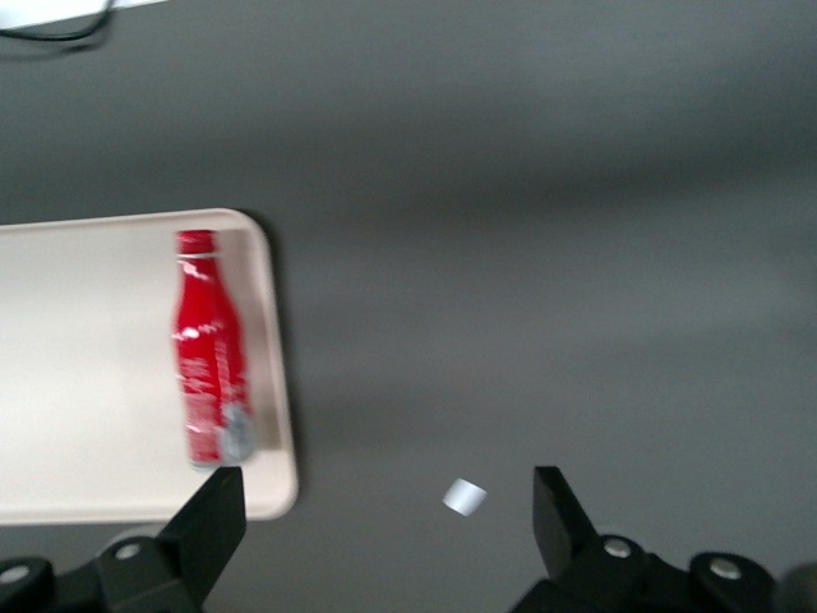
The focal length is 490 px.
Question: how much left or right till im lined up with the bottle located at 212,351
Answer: 14.1 cm to the left

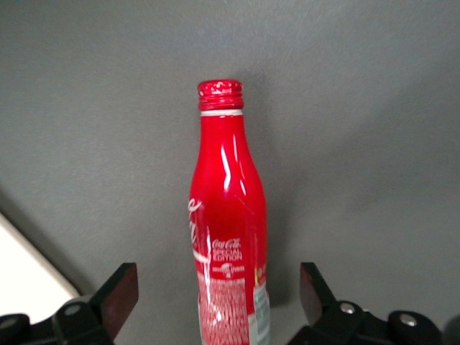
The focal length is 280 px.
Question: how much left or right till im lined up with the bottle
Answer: 0.7 cm to the right

